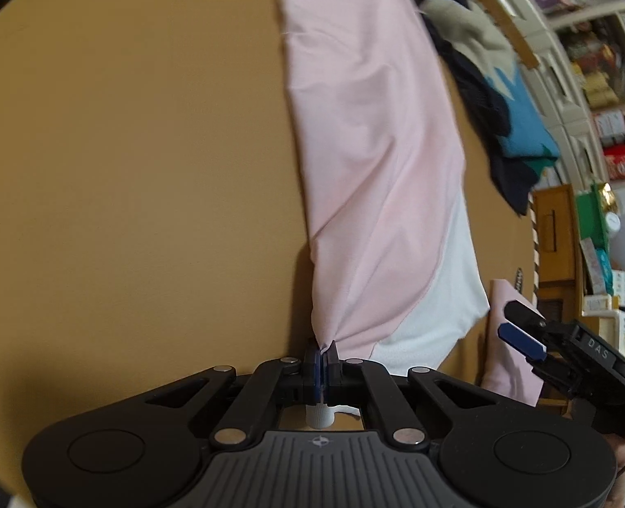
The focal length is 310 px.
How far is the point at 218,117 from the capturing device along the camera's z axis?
0.159 metres

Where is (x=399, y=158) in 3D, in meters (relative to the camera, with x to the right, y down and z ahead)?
(0.063, -0.071, 0.213)

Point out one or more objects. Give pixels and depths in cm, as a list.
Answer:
- pink-and-white cloth [371,174]: 19.6 cm

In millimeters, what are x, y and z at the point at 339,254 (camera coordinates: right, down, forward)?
(14, 0, 164)

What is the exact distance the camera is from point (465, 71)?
1.192 ft

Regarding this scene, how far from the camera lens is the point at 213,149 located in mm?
155

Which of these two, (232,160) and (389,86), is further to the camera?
(389,86)

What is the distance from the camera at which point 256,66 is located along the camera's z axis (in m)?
0.179

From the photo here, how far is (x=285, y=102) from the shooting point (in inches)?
7.38

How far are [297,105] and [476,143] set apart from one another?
308 mm

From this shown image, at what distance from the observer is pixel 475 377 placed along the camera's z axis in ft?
0.939

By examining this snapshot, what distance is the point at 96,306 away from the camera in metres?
0.112

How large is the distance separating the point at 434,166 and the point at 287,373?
0.208m

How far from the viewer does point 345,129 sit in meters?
0.195

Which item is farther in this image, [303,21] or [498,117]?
[498,117]

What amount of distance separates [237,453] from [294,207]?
0.469 ft

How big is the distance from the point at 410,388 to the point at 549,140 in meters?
0.557

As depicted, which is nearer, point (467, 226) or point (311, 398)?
point (311, 398)
